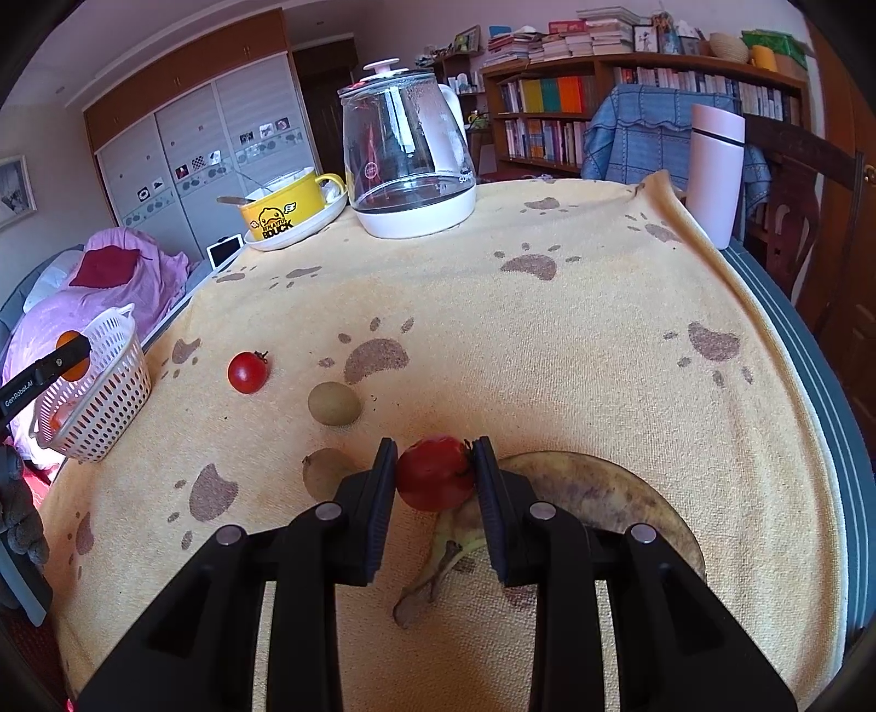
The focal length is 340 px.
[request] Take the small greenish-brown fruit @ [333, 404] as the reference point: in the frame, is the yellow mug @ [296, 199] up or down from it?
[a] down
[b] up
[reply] [b]
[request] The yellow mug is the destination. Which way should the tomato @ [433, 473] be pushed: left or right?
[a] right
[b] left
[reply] [b]
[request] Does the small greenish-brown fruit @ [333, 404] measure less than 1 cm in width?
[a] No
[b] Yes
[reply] [a]
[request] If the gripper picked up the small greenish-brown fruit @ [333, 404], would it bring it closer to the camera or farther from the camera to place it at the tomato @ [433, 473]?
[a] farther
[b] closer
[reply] [b]
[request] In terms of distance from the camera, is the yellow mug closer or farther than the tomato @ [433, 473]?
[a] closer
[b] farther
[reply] [b]
